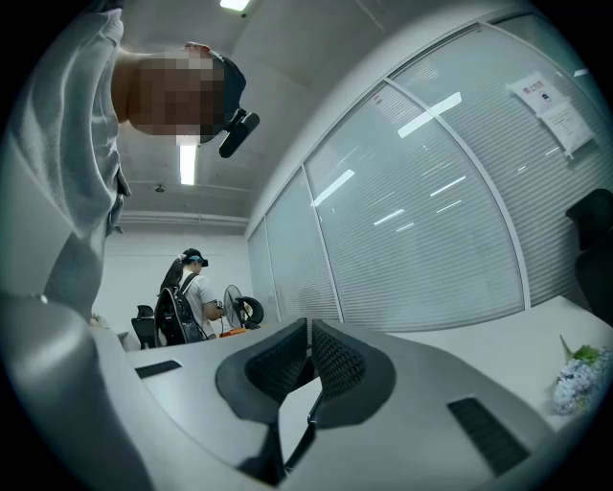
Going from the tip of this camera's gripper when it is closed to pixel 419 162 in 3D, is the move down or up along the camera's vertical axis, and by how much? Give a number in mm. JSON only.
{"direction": "up", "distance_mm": 543}

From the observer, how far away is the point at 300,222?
1.597m

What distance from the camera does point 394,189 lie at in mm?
802

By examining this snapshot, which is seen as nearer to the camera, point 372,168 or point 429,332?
point 429,332

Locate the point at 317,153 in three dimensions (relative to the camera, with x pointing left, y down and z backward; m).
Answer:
(-0.097, -0.968, -1.382)

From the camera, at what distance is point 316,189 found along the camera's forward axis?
139.0 cm

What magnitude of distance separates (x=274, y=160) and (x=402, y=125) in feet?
6.537

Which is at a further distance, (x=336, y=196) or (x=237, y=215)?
(x=237, y=215)

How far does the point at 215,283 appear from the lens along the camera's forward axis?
273.1 centimetres

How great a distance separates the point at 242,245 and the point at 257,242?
79.0cm

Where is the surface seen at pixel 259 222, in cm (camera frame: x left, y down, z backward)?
(91.7, -41.8, -260.0)

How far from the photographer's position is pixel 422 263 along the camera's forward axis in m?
0.672

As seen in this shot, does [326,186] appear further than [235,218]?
No

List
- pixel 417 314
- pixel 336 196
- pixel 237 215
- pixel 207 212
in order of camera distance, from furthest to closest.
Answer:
pixel 237 215
pixel 207 212
pixel 336 196
pixel 417 314

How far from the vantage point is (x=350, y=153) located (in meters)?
1.064

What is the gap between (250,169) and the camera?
282.4cm

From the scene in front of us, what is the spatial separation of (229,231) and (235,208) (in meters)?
0.598

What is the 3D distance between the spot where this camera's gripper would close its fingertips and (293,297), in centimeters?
168.9

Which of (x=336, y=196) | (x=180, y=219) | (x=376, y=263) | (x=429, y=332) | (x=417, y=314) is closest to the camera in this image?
(x=429, y=332)

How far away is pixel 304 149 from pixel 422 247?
5.276 feet

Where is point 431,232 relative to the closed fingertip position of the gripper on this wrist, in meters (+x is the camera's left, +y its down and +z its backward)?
(-0.668, -0.122, -0.532)

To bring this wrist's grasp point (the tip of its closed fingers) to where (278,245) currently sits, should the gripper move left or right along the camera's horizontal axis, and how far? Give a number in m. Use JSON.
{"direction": "left", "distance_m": 0.416}

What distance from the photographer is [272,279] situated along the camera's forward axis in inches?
85.04

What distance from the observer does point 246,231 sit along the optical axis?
10.759 feet

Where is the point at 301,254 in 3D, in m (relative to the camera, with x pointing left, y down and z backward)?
(0.077, 0.101, -1.571)

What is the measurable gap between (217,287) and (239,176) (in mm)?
2487

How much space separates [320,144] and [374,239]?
1150mm
